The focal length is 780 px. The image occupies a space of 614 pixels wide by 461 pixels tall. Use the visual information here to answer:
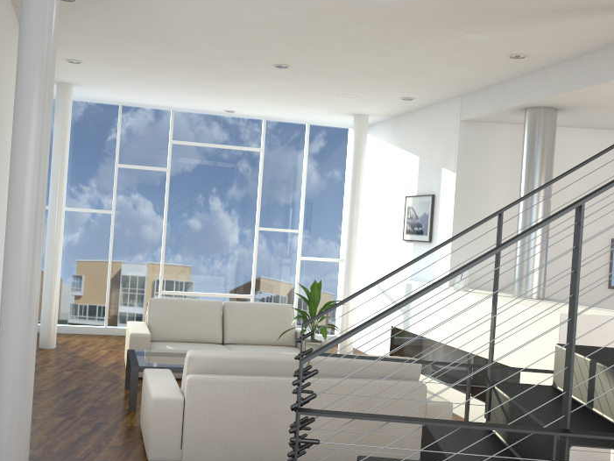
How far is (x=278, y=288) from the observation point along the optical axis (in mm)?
8572

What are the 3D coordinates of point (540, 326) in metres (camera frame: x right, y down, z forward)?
(1.36, 0.56, 4.61)

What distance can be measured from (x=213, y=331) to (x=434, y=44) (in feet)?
9.98

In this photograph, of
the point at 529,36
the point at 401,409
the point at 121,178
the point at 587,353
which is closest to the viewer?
the point at 587,353

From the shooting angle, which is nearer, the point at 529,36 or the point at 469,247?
the point at 529,36

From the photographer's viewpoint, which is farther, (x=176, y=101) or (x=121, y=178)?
(x=121, y=178)

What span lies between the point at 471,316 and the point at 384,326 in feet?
5.02

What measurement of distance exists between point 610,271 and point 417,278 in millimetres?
1578

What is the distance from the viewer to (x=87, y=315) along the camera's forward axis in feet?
26.2

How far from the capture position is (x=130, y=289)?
26.6 ft

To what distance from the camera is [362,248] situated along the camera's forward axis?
8.39 metres

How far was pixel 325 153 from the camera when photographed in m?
8.71

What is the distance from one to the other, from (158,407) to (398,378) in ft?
4.24

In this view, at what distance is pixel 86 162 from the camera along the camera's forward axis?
7966 millimetres

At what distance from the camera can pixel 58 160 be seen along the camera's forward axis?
688 cm

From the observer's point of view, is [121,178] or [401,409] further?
[121,178]

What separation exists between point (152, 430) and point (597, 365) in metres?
2.13

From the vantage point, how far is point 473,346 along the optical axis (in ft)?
17.5

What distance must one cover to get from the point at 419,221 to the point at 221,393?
11.7 feet

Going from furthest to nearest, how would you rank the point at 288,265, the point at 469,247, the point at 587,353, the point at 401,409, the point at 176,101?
the point at 288,265
the point at 176,101
the point at 469,247
the point at 401,409
the point at 587,353

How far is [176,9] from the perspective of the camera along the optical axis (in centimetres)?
434

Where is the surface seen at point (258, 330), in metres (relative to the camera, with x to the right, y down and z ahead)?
(-0.41, 0.85, 6.60)

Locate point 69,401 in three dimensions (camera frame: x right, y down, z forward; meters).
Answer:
(-1.54, 1.11, 4.96)
